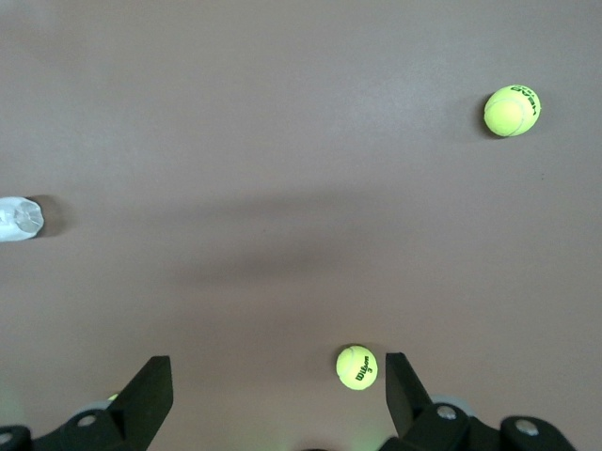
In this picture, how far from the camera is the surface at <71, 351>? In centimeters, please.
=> 71.2 cm
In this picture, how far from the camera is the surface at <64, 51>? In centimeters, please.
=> 58.0 cm
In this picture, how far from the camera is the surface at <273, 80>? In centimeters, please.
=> 55.3 cm
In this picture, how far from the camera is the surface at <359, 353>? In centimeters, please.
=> 59.9 cm
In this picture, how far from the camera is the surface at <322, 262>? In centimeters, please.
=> 61.0 cm
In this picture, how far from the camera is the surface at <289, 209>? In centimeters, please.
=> 59.6 cm
